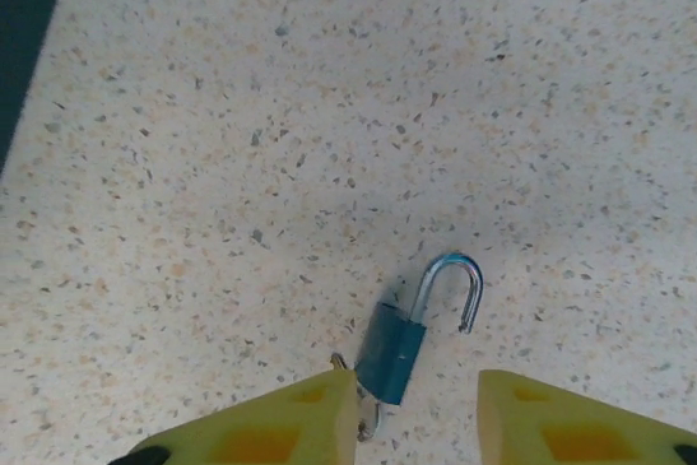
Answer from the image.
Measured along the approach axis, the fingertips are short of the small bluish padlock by 5 cm.
